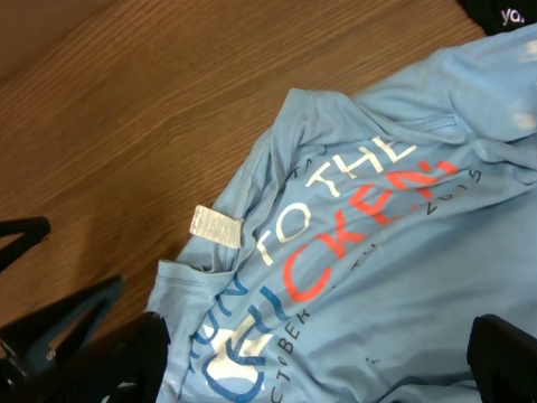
(1) Looking at this wrist camera image, in which direction, left or right, would the white tag have to be shifted to sit in line with the gripper?
Solution: right
(2) left or right: which way must the light blue T-shirt at <457, 196> be moved to line up with the gripper?
Solution: left
